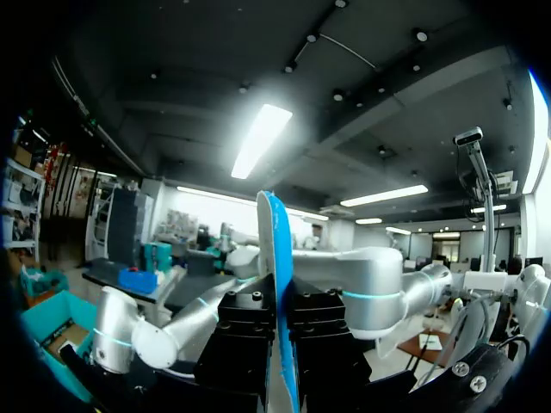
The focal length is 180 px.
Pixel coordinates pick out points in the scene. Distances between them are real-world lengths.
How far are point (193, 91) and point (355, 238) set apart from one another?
559.3cm

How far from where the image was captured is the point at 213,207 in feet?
16.584

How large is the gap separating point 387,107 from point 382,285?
189.3 centimetres

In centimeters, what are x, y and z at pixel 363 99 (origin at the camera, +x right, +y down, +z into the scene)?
(94.6, -128.8, 164.2)

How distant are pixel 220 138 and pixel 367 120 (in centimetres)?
269.2

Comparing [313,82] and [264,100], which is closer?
[313,82]

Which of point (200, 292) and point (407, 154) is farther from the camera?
point (407, 154)

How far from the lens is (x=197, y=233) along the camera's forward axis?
182.78 inches

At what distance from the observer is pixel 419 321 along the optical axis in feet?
6.804

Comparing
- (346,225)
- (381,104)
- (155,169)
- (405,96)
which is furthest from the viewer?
(346,225)

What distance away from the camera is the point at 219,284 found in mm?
1794

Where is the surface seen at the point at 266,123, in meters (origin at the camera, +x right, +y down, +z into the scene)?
(-0.175, -1.047, 1.982)

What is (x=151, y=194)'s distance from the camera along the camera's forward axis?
443.8 cm

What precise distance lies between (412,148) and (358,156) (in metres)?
1.038

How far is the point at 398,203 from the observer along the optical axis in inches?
182.18

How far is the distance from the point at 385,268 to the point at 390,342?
2449 millimetres

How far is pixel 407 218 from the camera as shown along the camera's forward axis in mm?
5115

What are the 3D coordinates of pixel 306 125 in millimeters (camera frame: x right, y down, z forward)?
(387, -1346, 2597)

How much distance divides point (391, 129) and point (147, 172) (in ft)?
19.220

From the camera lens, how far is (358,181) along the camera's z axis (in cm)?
384.2

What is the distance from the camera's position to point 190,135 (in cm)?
321.6

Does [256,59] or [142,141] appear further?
[142,141]

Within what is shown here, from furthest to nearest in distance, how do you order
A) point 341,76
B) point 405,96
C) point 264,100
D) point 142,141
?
point 142,141, point 264,100, point 341,76, point 405,96
